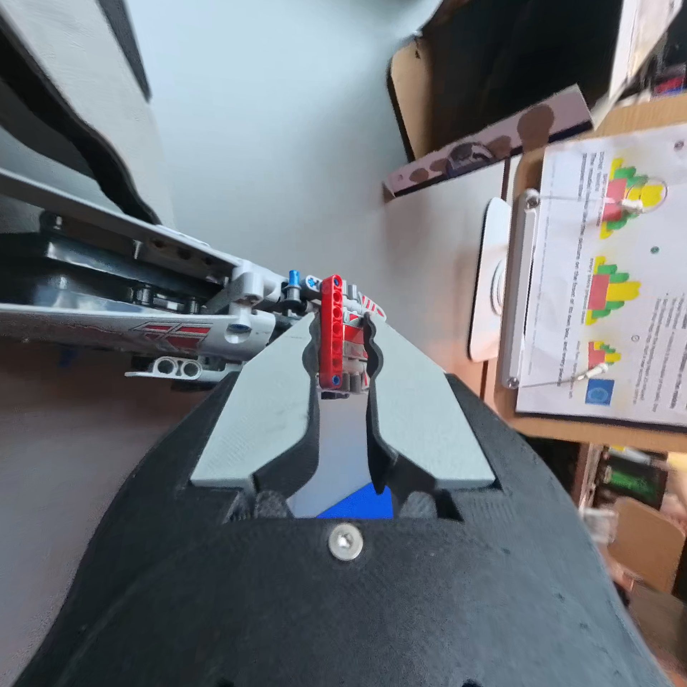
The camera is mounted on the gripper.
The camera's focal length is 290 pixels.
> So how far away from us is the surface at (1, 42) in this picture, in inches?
About 2.5in
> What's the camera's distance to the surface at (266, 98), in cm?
About 17.6cm
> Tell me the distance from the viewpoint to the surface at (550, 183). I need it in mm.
About 285mm
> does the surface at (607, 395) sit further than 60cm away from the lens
No
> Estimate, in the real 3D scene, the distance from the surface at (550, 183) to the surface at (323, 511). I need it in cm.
About 38.4cm
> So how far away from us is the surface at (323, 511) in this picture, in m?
About 0.264m
